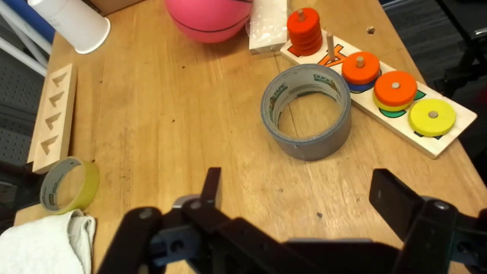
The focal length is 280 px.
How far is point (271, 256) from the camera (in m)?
0.080
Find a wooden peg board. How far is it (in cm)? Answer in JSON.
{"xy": [458, 118], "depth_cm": 25.5}
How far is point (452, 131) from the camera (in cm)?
25.3
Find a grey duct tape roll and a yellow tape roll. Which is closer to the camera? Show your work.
Grey duct tape roll: pixel (319, 146), depth ≈ 26.8 cm
Yellow tape roll: pixel (91, 187), depth ≈ 39.0 cm
Compare the depths: 26.8 < 39.0
Answer: grey duct tape roll
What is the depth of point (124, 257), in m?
0.085
